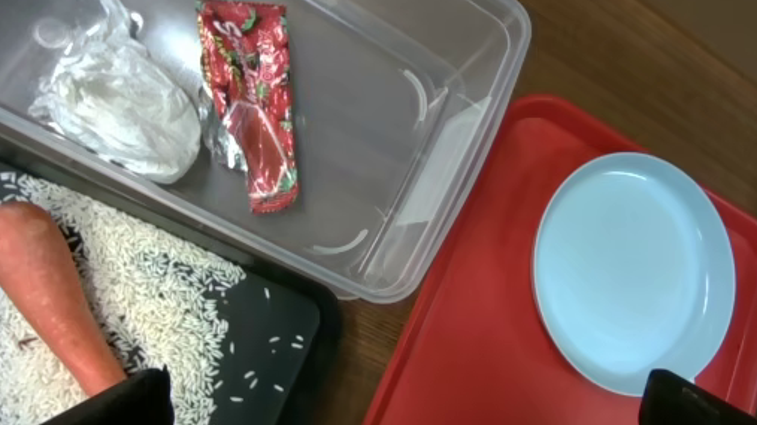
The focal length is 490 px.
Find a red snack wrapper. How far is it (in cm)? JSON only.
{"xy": [245, 60], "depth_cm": 31.1}
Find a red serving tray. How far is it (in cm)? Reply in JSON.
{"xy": [490, 418], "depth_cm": 34.3}
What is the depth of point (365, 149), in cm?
33.9
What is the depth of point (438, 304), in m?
0.343
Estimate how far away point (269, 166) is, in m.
0.308
